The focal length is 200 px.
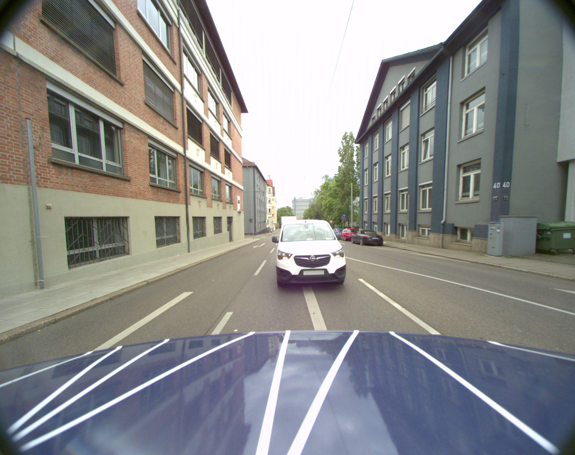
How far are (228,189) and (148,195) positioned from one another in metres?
14.4

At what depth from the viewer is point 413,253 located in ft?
43.0

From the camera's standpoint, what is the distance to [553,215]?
32.8 feet

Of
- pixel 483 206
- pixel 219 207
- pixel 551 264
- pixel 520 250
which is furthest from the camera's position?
pixel 219 207

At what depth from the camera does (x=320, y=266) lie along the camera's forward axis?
4574mm

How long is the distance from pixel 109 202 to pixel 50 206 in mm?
1843

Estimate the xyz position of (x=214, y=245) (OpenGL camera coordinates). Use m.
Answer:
(-6.36, -1.31, -17.34)

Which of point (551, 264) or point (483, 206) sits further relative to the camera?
point (483, 206)

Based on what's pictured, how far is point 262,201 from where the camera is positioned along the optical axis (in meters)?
50.4

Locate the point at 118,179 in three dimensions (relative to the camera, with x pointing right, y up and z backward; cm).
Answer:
(-644, 188, -763)

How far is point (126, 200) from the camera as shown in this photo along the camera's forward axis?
8.10m

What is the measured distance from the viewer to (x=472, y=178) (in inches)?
463

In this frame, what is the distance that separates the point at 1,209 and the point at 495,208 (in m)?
17.7

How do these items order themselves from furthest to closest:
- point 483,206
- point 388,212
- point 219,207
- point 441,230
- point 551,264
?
point 388,212 → point 219,207 → point 441,230 → point 483,206 → point 551,264

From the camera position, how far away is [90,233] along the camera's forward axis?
22.3ft

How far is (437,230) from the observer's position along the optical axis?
1405cm

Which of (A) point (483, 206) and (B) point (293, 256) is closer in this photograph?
(B) point (293, 256)

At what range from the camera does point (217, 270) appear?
8.63 metres

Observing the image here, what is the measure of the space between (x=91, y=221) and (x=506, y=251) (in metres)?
17.3

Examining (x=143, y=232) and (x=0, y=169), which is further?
(x=143, y=232)

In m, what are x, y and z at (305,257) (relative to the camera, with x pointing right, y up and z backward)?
(0.39, -0.64, -4.68)

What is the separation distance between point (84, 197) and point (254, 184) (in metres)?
34.3

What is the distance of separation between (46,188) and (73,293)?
289 centimetres
